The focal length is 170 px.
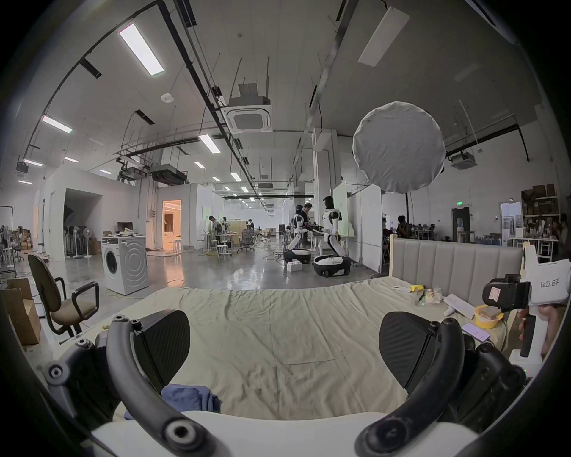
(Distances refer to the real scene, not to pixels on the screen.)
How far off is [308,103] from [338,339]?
20.323 ft

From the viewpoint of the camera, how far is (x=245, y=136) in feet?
21.634

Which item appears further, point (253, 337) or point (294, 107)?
point (294, 107)

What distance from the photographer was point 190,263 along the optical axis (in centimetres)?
437.6

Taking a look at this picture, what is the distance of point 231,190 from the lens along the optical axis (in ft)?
25.185

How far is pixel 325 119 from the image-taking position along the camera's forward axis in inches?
206.66

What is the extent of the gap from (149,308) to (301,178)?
25.153 feet

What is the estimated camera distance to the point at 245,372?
0.397 meters

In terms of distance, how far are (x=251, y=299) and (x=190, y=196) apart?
698.7 cm

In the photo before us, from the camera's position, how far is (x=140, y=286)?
6.195 feet

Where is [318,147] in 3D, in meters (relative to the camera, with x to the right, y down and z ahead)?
(1.224, -3.032, 5.743)

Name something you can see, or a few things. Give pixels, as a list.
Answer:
- blue shirt [188, 398]

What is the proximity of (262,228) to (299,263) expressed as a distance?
3.851 m

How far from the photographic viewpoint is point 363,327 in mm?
635

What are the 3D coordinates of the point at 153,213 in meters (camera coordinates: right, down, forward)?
(-5.851, -0.706, 5.957)

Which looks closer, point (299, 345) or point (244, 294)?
point (299, 345)

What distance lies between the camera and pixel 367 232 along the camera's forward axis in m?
3.382

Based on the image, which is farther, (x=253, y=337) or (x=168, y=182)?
(x=168, y=182)
